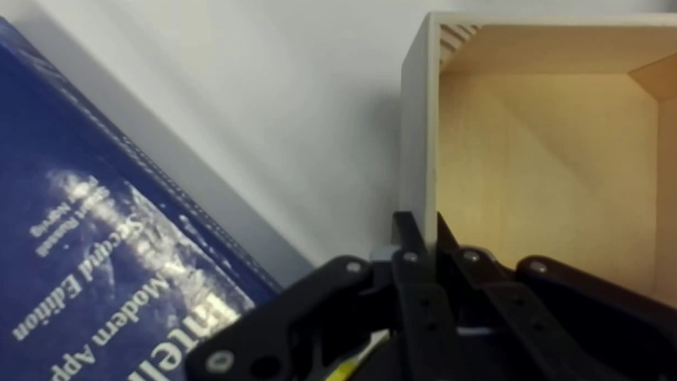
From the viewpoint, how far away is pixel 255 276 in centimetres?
16.5

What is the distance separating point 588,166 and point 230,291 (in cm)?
19.1

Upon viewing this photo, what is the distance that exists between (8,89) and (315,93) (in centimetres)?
13.0

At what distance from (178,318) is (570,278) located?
0.14 metres

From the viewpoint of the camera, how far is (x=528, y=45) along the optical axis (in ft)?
0.56

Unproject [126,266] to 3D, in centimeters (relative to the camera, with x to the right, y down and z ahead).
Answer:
(-8.1, 2.9, 15.6)

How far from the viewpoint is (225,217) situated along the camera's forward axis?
0.702 ft

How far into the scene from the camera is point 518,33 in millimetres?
157

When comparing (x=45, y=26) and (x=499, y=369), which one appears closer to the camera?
(x=499, y=369)

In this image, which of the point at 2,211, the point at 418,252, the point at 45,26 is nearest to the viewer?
the point at 418,252

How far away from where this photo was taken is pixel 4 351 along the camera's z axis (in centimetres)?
15.1

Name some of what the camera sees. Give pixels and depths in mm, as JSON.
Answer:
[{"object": "wooden box", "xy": [566, 159], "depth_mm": 214}]

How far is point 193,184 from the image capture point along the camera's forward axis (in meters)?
0.21

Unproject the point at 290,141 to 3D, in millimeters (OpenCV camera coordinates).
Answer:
(-26, -26, 218)

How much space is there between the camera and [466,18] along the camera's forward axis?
0.15 m

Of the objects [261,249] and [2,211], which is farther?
[261,249]

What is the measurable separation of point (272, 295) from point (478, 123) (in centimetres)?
13.6

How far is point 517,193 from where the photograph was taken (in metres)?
0.21
